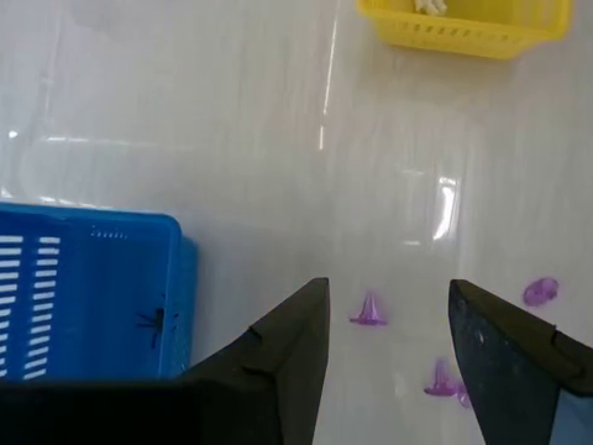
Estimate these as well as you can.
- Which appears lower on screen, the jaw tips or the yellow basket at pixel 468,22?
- The jaw tips.
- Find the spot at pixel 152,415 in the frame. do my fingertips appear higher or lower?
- Higher.
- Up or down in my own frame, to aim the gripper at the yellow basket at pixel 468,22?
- Up.
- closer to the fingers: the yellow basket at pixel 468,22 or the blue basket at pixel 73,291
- The yellow basket.
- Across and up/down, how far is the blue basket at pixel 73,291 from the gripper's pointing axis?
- Left 19.5 cm, down 7.3 cm.
